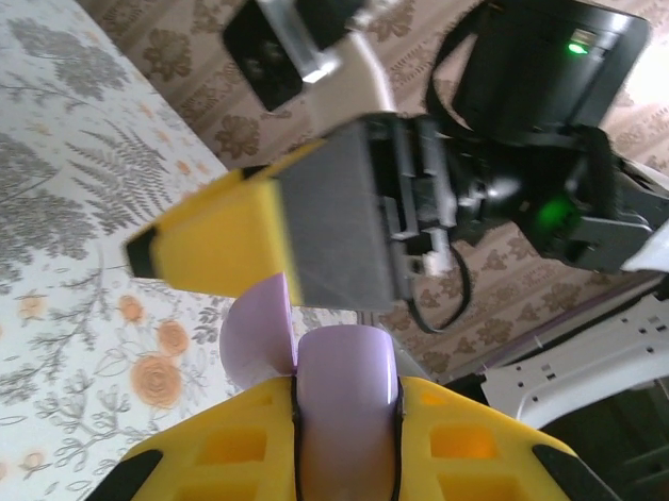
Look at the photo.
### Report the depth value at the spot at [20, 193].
The camera is separated from the spot at [20, 193] by 0.278 m.

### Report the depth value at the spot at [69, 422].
The camera is separated from the spot at [69, 422] by 0.225 m.

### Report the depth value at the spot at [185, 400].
The camera is separated from the spot at [185, 400] by 0.298 m.

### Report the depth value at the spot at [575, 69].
The camera is separated from the spot at [575, 69] by 0.180 m.

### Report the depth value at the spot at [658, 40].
The camera is separated from the spot at [658, 40] by 0.556 m.

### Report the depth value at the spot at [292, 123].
The camera is separated from the spot at [292, 123] by 0.609 m.

